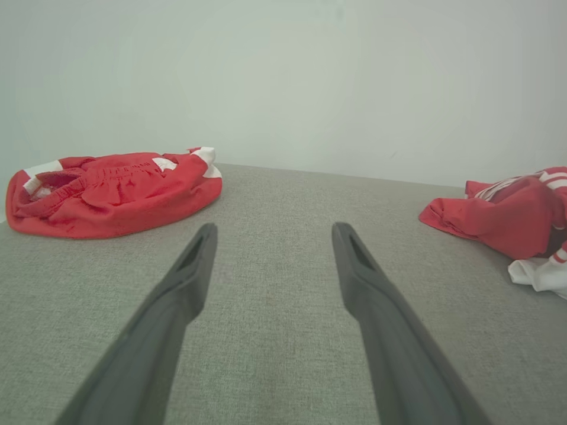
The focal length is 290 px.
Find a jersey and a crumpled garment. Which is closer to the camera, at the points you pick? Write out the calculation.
Jersey: pixel (548, 226), depth ≈ 25.9 cm
Crumpled garment: pixel (113, 191), depth ≈ 28.8 cm
Comparison: 25.9 < 28.8
Closer to the camera: jersey
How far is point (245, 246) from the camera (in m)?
0.285
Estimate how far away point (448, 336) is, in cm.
22.3
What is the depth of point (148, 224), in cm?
28.8
